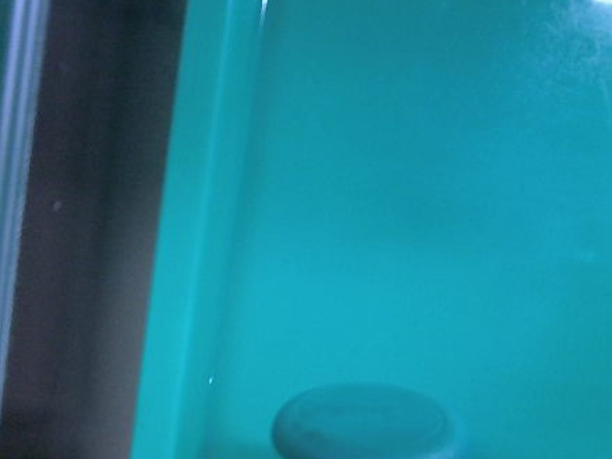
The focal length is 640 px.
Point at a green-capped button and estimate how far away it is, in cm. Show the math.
Location: (363, 440)
Opposite edges: (273, 440), (464, 440)
Size in pixels = 464 - 273 = 191 px
Real size: about 4.1 cm
Depth = focal length * real size / size in pixels = 640 * 4.1 / 191 = 13.7 cm
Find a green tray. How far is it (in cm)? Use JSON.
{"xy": [462, 162], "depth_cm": 22.6}
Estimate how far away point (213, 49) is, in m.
0.202
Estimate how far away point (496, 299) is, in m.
0.233
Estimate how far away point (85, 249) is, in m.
0.206
